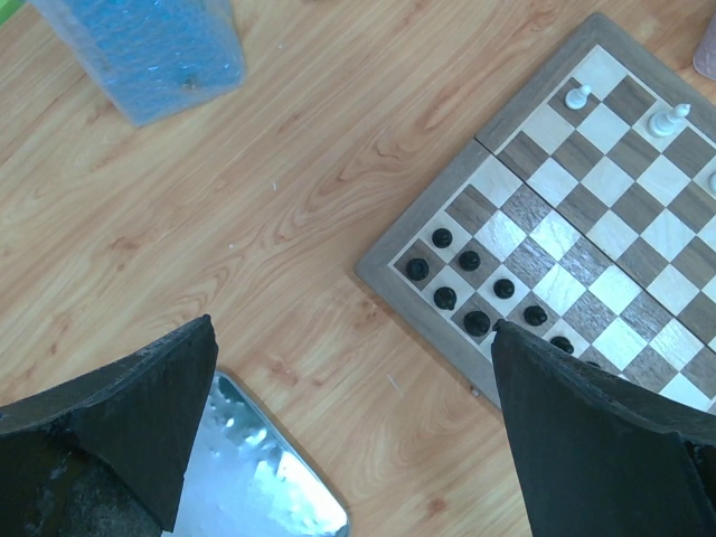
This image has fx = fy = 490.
State the distance between the gripper fingertips and the brown-and-cream wooden chessboard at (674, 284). About 328 mm straight-line.
Where's the small cream chess pawn at (663, 120) relative to the claw, left or right? Right, that's it.
Where along the depth axis is the small cream chess pawn at (663, 120), counting from the camera? The depth is 363 mm.
